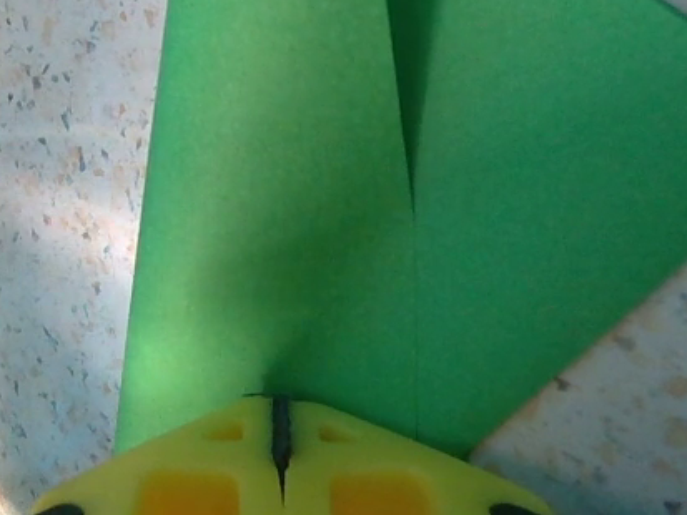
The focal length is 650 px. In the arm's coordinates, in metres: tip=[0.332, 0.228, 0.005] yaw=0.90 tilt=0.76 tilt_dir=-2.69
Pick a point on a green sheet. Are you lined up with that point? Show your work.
Green sheet: pixel (579, 135)
Going straight down, the gripper lands at: (297, 427)
Gap right in the image: about 0.037 m
Gap up in the image: about 0.043 m
Image right, in the arm's axes = (cos(yaw), sin(yaw)) = (cos(0.90), sin(0.90)) = (0.622, 0.783)
Image up, in the arm's axes = (-sin(yaw), cos(yaw)) = (-0.783, 0.622)
Move = gap right * image right + gap up * image up = 0.037 * (0.622, 0.783) + 0.043 * (-0.783, 0.622) = (-0.011, 0.056) m
Target = tip + move = (0.332, 0.228) + (-0.011, 0.056) = (0.321, 0.284) m
Distance to move = sqrt((-0.011)^2 + 0.056^2) = 0.057 m
Lined up (within 0.02 m)? 0.057 >= 0.02, so no
